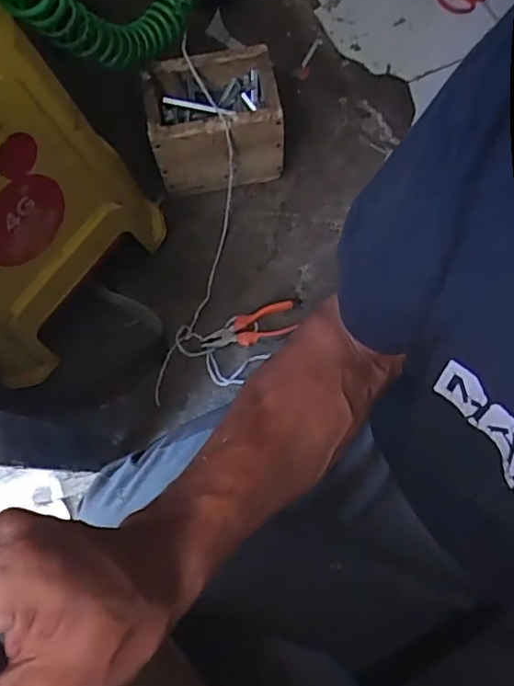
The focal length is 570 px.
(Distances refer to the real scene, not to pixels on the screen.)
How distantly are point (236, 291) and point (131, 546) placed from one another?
2.207 ft

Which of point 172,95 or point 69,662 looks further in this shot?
point 172,95

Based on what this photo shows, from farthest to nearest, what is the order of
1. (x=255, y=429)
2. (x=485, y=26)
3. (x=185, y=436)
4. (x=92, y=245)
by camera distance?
1. (x=485, y=26)
2. (x=92, y=245)
3. (x=185, y=436)
4. (x=255, y=429)

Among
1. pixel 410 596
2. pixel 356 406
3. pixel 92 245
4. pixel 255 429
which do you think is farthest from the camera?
pixel 92 245

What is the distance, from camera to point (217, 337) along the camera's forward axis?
0.881m

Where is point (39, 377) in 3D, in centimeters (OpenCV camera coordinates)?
(-33.3, 5.2, 87.1)

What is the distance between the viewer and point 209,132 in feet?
2.676

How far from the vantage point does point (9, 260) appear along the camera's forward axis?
0.681 metres

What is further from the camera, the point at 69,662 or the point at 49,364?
the point at 49,364

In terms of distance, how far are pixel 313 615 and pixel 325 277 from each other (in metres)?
0.526

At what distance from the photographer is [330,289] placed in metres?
0.917

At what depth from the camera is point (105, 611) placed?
0.226 m

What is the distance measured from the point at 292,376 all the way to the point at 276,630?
30.6 cm

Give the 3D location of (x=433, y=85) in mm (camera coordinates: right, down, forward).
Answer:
(319, -465, 1013)

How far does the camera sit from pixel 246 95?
0.878 m

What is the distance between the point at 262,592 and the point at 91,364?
465 mm

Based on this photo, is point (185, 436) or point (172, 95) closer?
point (185, 436)

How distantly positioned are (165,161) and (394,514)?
1.980ft

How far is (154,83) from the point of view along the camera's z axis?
0.831 metres

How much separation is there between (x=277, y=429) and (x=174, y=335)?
22.17 inches

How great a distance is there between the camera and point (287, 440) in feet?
1.125

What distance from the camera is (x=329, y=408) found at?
369mm

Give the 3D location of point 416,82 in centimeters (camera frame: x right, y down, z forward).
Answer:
(29.0, -47.4, 101.8)
